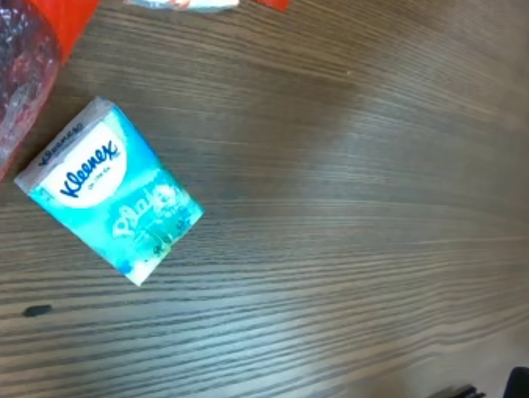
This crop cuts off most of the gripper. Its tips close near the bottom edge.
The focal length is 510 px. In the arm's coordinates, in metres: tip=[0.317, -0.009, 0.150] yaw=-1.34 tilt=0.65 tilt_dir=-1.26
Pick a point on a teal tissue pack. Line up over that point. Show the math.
Teal tissue pack: pixel (99, 182)
Where the gripper would land: (25, 183)
Gap right in the picture ~ 0.027 m
Gap up in the picture ~ -0.002 m
Picture right, in the arm's axes = (cos(yaw), sin(yaw)) = (cos(-1.34), sin(-1.34)) = (0.229, -0.973)
Picture up, in the arm's axes = (-sin(yaw), cos(yaw)) = (0.973, 0.229)
Move = gap right * picture right + gap up * picture up = 0.027 * (0.229, -0.973) + (-0.002) * (0.973, 0.229) = (0.004, -0.027) m
Goal = tip + move = (0.317, -0.009) + (0.004, -0.027) = (0.321, -0.036) m
Distance to move = sqrt(0.004**2 + (-0.027)**2) = 0.027 m
Lined up already (within 0.02 m)? 0.027 >= 0.02, so no
